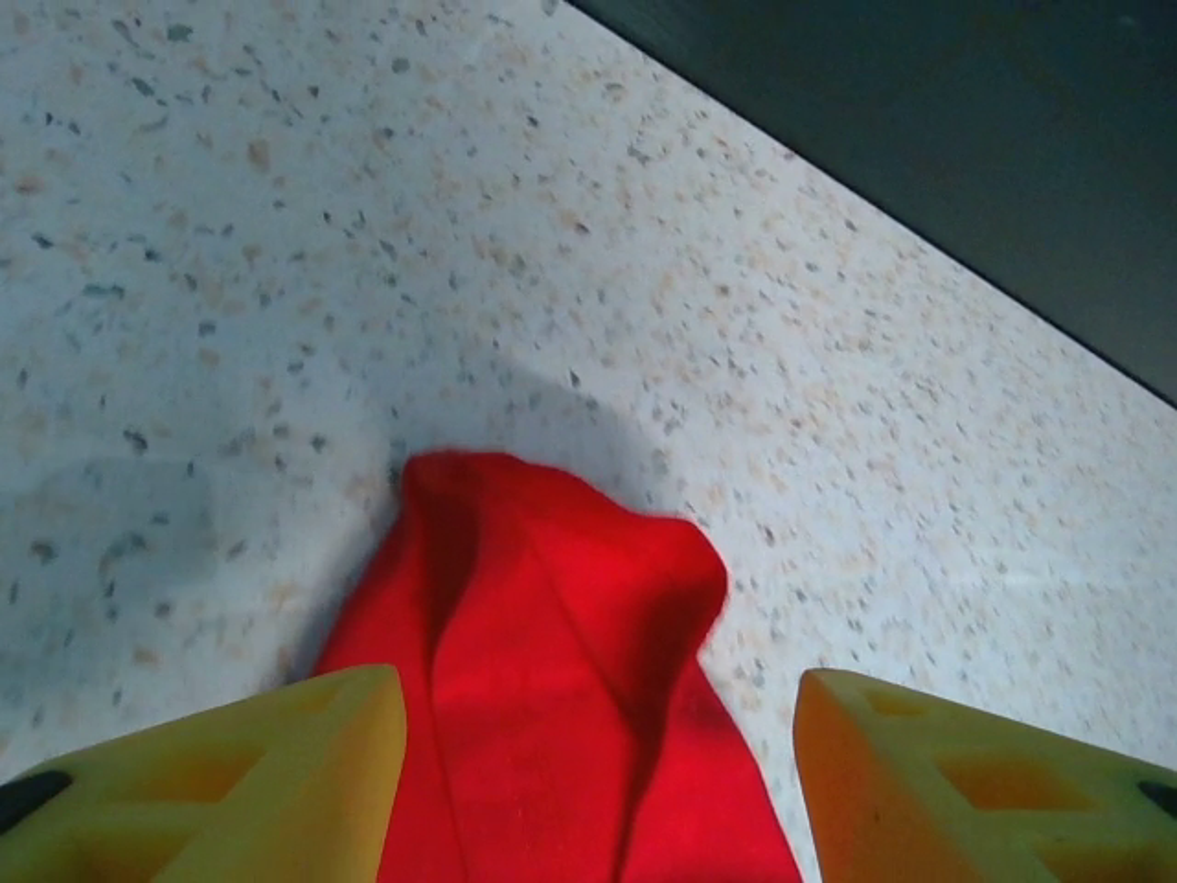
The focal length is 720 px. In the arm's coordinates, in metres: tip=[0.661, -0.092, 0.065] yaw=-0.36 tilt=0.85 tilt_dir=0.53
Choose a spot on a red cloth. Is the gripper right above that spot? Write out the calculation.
Red cloth: at (541, 615)
Going straight down, the gripper lands at: (466, 663)
Gap right in the image ≈ 0.014 m
Gap up in the image ≈ 0.008 m
Image right, in the arm's axes = (cos(yaw), sin(yaw)) = (cos(-0.36), sin(-0.36)) = (0.936, -0.352)
Image up, in the arm's axes = (-sin(yaw), cos(yaw)) = (0.352, 0.936)
Move = gap right · image right + gap up · image up = 0.014 · (0.936, -0.352) + 0.008 · (0.352, 0.936) = (0.016, 0.003) m
Target = tip + move = (0.661, -0.092) + (0.016, 0.003) = (0.677, -0.089) m
Length of the move = √(0.016² + 0.003²) = 0.016 m
Lined up (within 0.02 m)? 0.016 < 0.02, so yes
